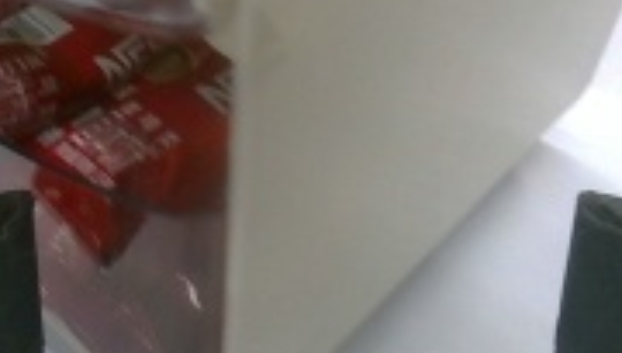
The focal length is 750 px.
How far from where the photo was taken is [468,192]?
0.174 metres

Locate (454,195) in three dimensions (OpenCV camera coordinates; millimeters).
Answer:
(30, 4, 164)

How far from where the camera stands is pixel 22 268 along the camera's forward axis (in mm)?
86

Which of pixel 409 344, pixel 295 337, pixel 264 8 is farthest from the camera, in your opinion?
pixel 409 344

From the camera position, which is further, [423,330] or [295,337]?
[423,330]

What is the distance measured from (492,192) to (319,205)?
121mm

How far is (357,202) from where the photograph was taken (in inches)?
4.61

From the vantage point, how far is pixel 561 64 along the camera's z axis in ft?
0.600

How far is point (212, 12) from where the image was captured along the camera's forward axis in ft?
0.236

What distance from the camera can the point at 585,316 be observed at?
9.5cm

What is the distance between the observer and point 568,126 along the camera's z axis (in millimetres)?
243

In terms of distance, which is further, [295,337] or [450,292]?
[450,292]

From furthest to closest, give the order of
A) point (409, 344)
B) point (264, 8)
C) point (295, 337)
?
1. point (409, 344)
2. point (295, 337)
3. point (264, 8)

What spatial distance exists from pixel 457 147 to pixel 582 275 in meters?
0.056

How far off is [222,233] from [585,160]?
0.555 feet

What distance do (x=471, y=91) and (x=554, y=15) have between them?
3.4 cm

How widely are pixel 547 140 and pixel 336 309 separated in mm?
126

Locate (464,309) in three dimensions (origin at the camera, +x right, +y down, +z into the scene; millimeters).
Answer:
(36, 32, 185)

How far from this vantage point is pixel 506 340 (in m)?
0.180

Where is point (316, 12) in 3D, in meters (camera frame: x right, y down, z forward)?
(0.000, -0.017, 0.080)

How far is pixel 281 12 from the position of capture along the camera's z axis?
0.244ft
